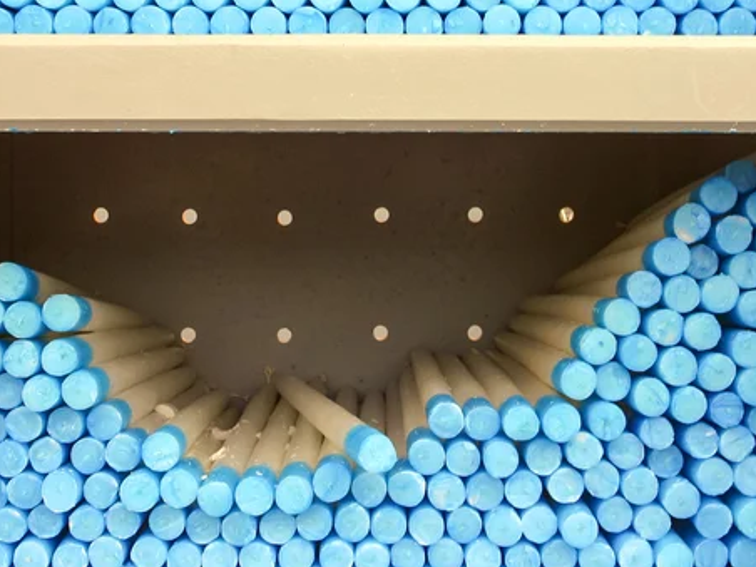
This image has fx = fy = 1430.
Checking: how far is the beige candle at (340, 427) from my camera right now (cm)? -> Somewhere near 54.9 centimeters.
